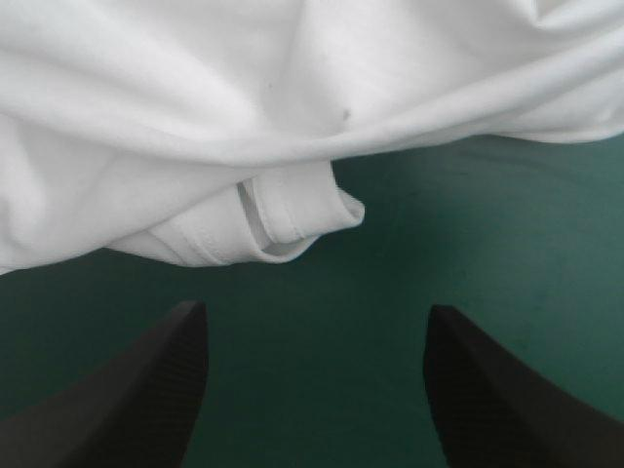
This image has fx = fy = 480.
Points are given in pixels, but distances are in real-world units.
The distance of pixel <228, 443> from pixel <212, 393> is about 0.023 m.
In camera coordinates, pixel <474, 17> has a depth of 0.133 m.
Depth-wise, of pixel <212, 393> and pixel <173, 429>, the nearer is pixel <173, 429>.
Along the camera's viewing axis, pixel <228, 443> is 0.206 m out.
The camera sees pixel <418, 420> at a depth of 0.192 m.
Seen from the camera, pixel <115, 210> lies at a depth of 0.171 m.
